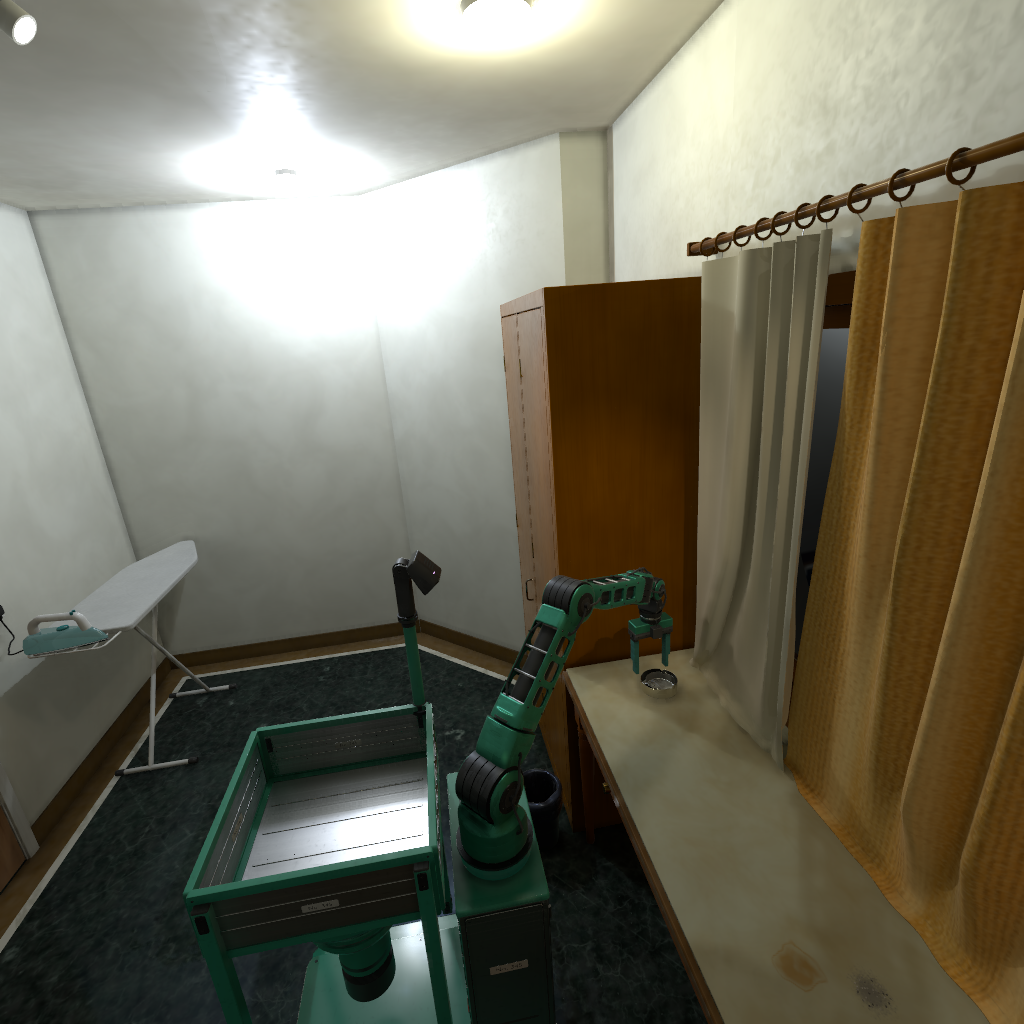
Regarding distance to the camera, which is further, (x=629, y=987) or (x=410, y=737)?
(x=629, y=987)

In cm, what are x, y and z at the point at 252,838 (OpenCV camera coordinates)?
(-61.2, 77.0, 129.5)

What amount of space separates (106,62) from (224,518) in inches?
93.93

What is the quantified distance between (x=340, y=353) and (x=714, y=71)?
2334mm

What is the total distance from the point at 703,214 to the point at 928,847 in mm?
1643

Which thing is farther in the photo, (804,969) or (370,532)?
(370,532)

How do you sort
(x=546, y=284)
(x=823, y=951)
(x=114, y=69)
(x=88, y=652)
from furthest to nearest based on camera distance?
(x=88, y=652), (x=546, y=284), (x=114, y=69), (x=823, y=951)

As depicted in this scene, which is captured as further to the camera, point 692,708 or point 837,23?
point 692,708

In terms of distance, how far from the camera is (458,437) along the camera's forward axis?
3.09 meters

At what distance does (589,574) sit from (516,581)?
132.0cm

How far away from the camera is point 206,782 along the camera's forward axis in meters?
2.63

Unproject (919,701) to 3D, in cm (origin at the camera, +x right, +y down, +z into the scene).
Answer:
(76.6, 35.6, 103.3)

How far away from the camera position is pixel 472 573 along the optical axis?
11.012 feet

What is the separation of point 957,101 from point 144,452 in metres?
3.69

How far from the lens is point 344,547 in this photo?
3563mm

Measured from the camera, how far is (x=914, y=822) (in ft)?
3.35

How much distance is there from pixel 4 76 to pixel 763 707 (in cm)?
267.5

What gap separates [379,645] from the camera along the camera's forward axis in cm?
369.8

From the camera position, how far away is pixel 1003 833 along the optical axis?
33.49 inches

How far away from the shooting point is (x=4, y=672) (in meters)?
2.29

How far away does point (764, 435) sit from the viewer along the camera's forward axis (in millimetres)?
1317

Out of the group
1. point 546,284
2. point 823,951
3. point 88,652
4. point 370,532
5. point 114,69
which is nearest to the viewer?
point 823,951

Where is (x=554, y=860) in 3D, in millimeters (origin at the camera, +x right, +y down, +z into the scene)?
(163, 1338, 2108)
